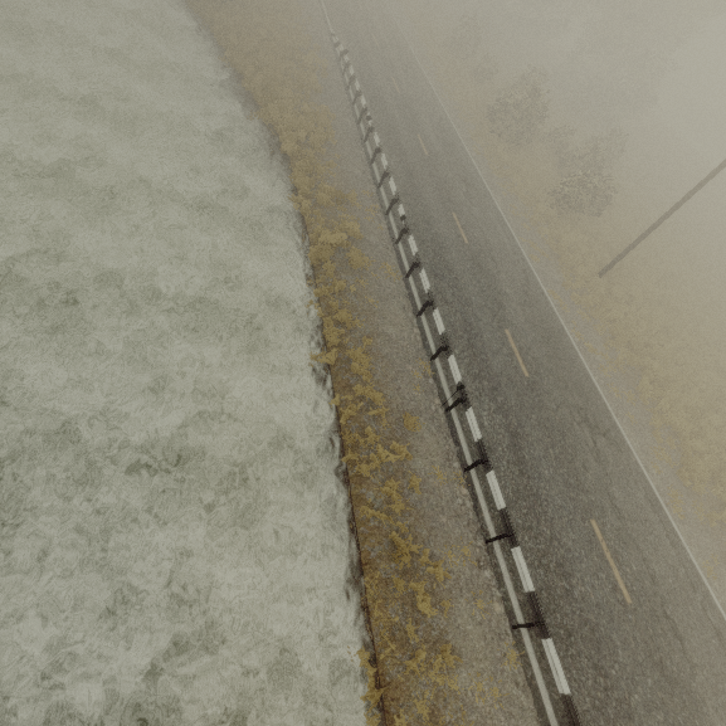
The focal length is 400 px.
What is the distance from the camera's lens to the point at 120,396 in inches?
410

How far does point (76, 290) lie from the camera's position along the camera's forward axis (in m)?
11.8

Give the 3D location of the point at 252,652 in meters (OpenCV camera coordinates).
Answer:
(-2.34, 6.10, 8.27)

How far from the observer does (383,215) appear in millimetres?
18446

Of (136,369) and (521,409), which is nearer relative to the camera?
(136,369)

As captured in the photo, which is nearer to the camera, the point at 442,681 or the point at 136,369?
the point at 442,681

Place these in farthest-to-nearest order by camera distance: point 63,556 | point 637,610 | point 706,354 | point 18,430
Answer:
point 706,354, point 637,610, point 18,430, point 63,556

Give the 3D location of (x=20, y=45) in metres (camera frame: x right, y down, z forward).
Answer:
(-14.78, -13.65, 17.48)

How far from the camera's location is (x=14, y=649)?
712 centimetres

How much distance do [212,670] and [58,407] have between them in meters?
7.03

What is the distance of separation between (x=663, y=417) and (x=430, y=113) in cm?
2261

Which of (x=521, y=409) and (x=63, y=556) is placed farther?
(x=521, y=409)

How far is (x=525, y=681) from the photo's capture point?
920cm

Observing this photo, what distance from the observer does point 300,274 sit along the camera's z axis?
49.2ft

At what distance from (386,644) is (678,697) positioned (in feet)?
25.3

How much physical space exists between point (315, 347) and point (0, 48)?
18.9 metres

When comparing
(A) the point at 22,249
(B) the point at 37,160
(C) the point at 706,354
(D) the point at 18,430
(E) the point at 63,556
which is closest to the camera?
(E) the point at 63,556

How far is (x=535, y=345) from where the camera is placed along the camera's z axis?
53.6 feet

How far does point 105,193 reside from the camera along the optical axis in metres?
14.4

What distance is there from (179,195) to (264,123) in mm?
7334

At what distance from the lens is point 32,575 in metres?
7.79
